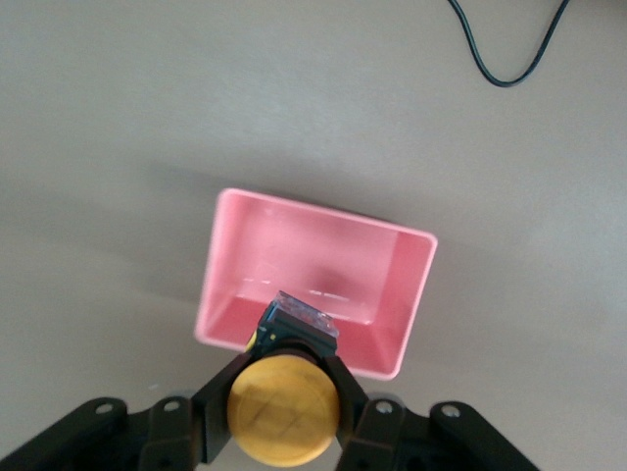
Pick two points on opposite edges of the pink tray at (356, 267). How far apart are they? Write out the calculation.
Physical size ≈ 14.7 cm
Edge pixels: (208, 263), (416, 306)
Apparent size = √((416 - 208)² + (306 - 263)²) = 212 px
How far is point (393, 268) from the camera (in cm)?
31.7
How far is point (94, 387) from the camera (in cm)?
34.7
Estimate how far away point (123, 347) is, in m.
0.338
